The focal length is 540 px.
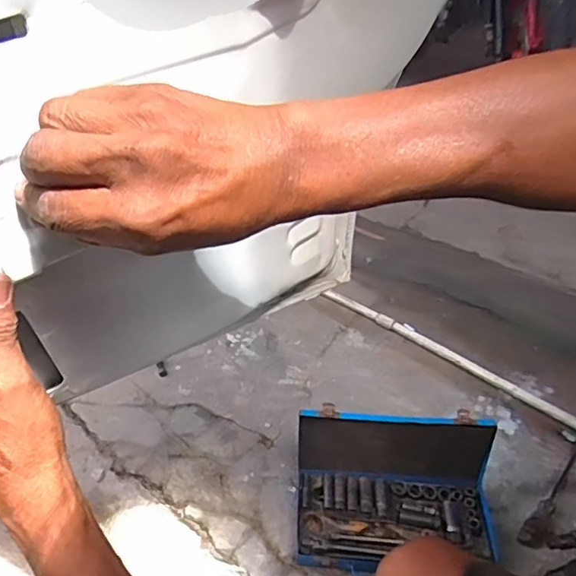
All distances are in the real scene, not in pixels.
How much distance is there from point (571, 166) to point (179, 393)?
0.96 m

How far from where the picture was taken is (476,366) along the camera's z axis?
1.12 metres

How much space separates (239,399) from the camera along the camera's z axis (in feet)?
3.66

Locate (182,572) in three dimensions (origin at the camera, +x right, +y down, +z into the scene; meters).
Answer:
(-0.170, 0.459, 0.844)

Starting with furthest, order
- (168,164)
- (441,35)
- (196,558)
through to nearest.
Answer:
(441,35) > (196,558) > (168,164)

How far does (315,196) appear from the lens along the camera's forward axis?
276 millimetres

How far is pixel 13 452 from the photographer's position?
28.1cm

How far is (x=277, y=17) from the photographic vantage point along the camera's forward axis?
0.31 m

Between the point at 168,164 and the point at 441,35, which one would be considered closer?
the point at 168,164

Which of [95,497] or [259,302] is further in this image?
[95,497]

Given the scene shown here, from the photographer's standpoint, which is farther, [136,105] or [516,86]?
[516,86]

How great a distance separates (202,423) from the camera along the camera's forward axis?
1.05 m

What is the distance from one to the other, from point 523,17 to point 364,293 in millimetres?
845

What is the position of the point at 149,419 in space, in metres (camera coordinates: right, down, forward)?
(-0.288, 0.274, 1.092)

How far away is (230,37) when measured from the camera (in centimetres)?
29.3

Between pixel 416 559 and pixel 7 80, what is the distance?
0.59m

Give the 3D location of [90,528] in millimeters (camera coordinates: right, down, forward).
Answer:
(-113, 138, 295)

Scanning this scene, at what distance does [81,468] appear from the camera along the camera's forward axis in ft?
3.24

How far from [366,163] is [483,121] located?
0.194ft

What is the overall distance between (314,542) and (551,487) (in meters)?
0.41

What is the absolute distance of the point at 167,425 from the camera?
108.9 centimetres

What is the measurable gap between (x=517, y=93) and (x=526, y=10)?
1.43 metres

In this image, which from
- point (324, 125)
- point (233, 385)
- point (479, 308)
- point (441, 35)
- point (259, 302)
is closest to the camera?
point (324, 125)
